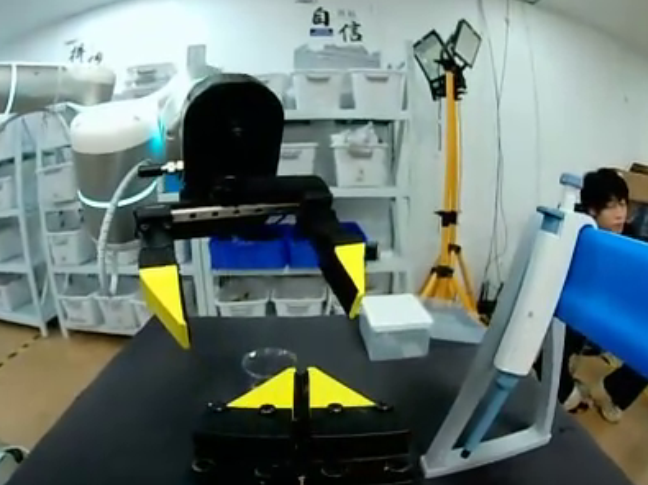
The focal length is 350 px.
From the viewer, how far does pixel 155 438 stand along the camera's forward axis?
0.334 meters

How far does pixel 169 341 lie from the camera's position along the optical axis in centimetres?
58.4

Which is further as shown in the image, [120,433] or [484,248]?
[484,248]

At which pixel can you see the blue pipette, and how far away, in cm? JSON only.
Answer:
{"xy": [535, 302], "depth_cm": 19.9}

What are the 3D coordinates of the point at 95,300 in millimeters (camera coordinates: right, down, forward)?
(-1469, 375, 1871)

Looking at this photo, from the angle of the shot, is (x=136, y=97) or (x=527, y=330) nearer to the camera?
(x=527, y=330)

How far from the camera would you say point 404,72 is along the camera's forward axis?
1707 mm

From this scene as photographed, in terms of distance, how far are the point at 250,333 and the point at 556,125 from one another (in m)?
2.933

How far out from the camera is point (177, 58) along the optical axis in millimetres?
2090

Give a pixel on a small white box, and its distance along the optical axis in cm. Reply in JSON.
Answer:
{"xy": [396, 323], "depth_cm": 52.7}

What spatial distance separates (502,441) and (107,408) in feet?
1.659

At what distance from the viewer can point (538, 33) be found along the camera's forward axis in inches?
84.16

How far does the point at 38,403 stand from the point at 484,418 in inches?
78.65

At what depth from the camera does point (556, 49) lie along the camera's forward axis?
7.109 ft

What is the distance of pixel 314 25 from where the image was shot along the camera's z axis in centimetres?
208.9

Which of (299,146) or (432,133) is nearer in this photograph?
(299,146)

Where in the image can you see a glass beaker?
[269,354]

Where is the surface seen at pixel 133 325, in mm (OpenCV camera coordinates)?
(-1195, 523, 1908)

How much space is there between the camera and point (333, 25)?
209.6cm

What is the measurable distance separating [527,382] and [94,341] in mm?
2425
